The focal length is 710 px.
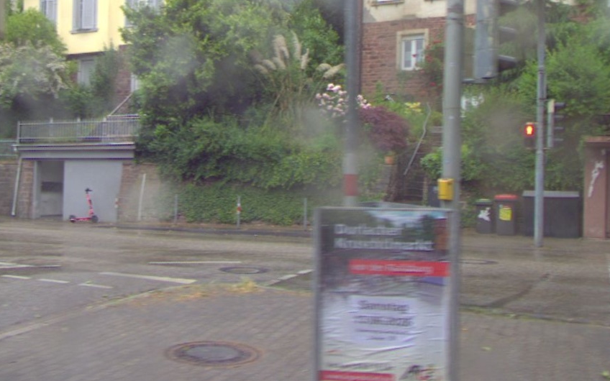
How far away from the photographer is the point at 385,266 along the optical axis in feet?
11.6

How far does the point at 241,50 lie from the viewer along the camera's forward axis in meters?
26.7

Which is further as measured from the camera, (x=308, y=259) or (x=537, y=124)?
(x=537, y=124)

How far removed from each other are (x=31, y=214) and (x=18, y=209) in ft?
2.11

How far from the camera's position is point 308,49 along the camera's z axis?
29.5 m

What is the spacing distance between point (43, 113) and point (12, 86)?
8.85 ft

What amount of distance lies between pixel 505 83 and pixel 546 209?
556 centimetres

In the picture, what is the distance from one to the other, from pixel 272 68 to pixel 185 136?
4.01 metres

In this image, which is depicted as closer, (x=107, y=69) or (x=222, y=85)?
(x=222, y=85)

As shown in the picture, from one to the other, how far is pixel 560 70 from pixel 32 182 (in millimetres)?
18654

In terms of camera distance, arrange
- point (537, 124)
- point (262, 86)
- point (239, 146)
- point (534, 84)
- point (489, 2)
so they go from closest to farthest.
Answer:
point (489, 2) < point (534, 84) < point (537, 124) < point (239, 146) < point (262, 86)

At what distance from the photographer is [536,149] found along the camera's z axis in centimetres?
1825

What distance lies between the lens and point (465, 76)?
7.27m

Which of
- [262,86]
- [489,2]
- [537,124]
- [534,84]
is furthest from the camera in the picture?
[262,86]

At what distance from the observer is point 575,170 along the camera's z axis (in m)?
20.3

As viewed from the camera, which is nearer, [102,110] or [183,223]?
[183,223]

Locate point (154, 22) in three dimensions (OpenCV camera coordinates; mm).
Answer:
(-5452, -5833, 24923)

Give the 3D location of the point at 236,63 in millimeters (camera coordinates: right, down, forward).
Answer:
(-2461, -4307, 24776)

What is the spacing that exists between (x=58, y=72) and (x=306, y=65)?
1046 centimetres

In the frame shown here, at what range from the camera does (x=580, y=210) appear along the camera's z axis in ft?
64.3

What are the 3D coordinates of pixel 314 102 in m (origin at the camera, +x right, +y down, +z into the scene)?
(0.33, -3.55, 30.13)

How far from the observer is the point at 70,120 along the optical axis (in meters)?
30.2

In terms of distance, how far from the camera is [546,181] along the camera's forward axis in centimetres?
2057
